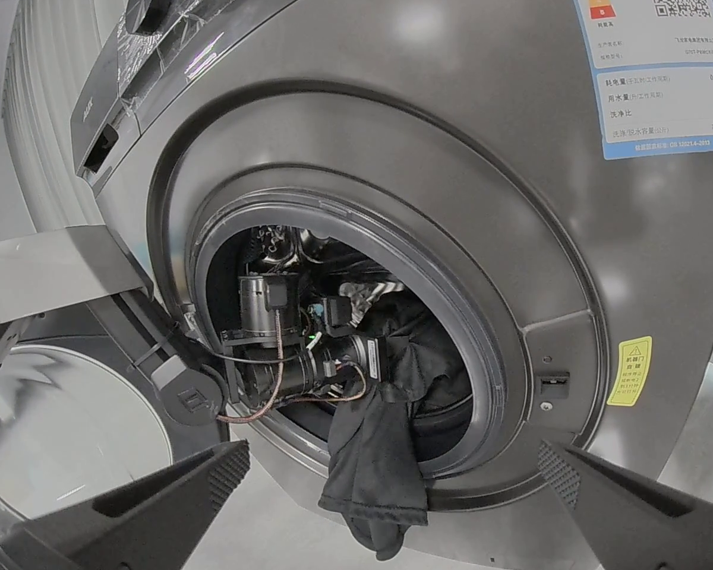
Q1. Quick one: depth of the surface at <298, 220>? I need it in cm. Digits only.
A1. 19.9

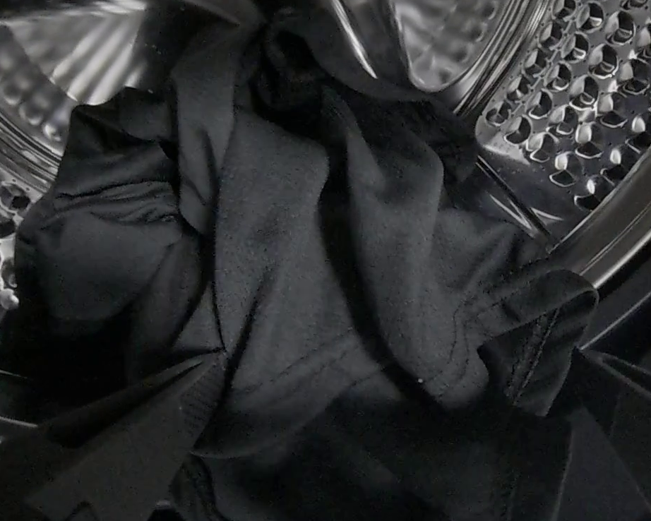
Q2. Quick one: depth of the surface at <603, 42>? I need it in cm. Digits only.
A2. 16.9

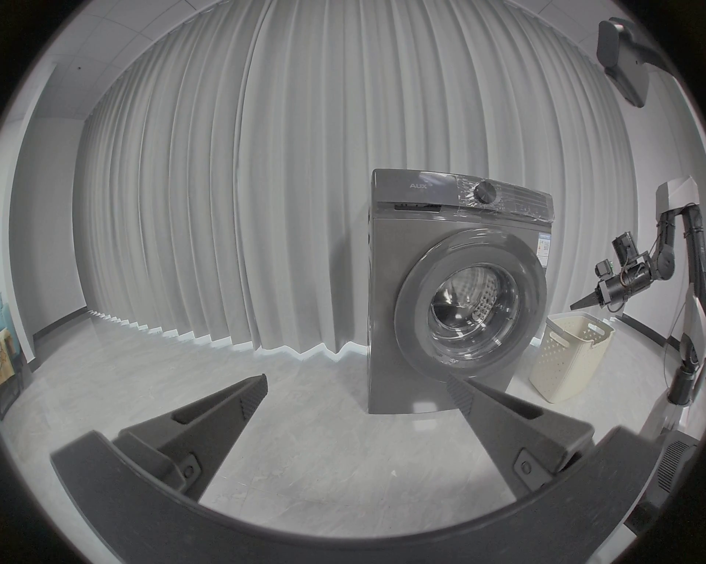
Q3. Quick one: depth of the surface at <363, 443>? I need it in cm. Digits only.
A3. 54.0

